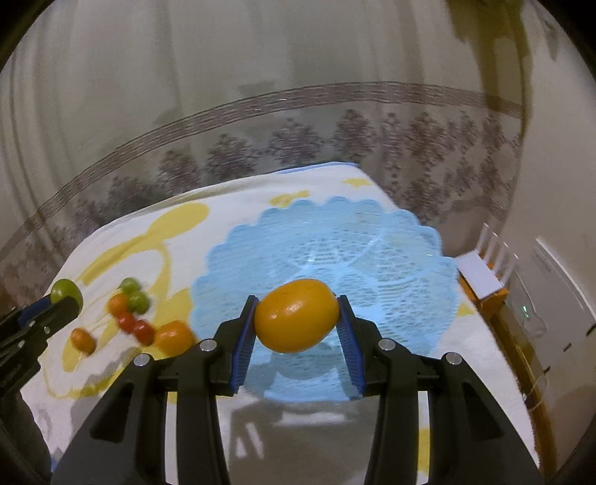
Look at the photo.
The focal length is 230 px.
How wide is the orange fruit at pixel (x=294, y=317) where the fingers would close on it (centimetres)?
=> Roughly 4.2 centimetres
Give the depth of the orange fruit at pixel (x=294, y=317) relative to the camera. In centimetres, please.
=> Roughly 9.9 centimetres
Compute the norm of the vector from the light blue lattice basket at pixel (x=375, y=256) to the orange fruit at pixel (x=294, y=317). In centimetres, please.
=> Roughly 16.1 centimetres
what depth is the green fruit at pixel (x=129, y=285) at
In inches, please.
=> Roughly 10.5 inches
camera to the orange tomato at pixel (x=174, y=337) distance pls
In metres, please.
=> Roughly 0.188 metres
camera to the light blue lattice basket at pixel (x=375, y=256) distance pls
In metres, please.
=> Roughly 0.234 metres
